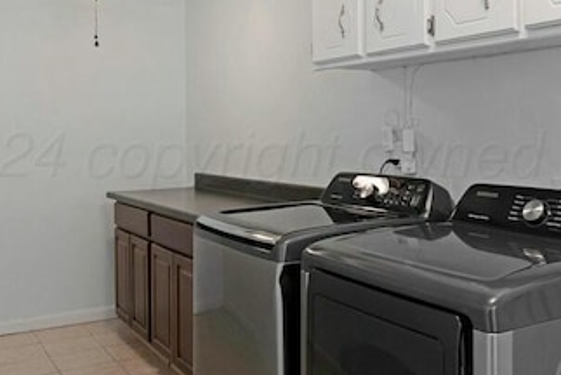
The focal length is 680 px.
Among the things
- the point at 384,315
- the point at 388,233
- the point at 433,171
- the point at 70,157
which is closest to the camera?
the point at 384,315

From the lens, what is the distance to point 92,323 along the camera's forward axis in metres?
4.75

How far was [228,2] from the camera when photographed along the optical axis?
432cm

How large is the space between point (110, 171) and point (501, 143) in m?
3.21

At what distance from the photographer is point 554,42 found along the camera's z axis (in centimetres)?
191

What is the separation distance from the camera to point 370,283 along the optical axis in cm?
162

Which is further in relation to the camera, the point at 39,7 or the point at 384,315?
the point at 39,7

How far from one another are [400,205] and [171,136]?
9.65ft

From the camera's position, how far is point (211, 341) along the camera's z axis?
7.76ft

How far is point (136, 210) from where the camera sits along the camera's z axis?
13.2 ft

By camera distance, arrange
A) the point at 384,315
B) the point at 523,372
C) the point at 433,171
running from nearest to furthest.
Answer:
the point at 523,372 → the point at 384,315 → the point at 433,171

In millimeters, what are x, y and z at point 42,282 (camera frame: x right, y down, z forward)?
(-1566, 621, 4645)

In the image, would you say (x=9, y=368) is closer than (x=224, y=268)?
No

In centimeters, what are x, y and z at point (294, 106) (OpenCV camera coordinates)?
(8, -43, 362)

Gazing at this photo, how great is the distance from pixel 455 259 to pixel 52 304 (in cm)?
372

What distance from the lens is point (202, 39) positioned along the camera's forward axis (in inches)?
186

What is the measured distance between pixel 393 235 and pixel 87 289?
3.36 m

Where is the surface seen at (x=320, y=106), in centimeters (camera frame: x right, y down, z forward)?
(20, -41, 338)

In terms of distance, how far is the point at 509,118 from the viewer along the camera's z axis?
2.26 metres

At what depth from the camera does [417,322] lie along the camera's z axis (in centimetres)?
146

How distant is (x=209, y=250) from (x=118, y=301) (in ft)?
7.72

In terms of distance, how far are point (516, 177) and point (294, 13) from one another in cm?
177
